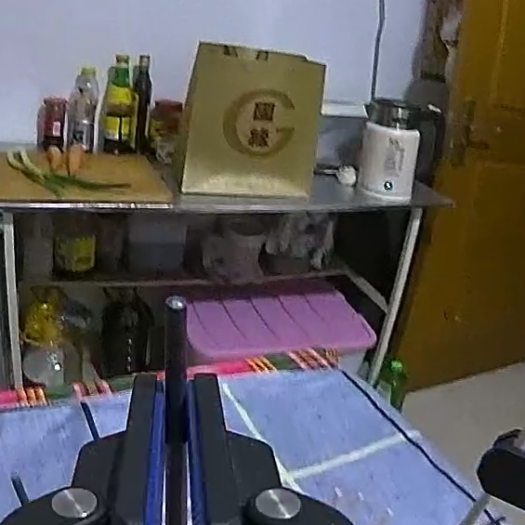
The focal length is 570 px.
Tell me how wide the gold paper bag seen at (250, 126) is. about 30.1 cm
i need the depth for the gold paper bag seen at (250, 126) about 118.3 cm
